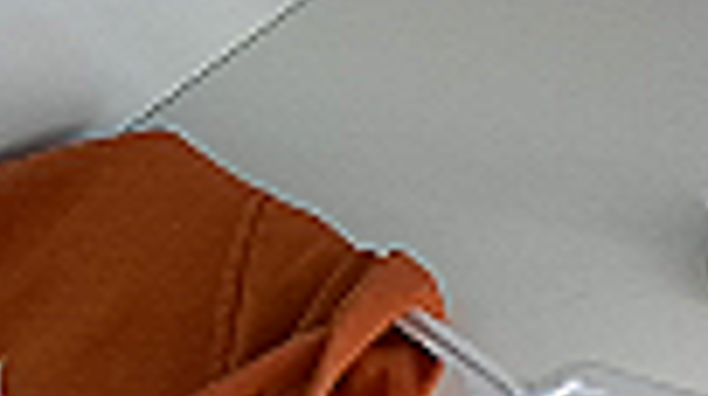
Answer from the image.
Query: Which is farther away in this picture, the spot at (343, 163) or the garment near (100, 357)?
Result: The spot at (343, 163).
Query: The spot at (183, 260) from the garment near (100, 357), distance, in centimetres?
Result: 4.9 centimetres.
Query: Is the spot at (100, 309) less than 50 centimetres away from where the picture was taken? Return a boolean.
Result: True
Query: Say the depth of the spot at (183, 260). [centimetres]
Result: 25.2 centimetres.
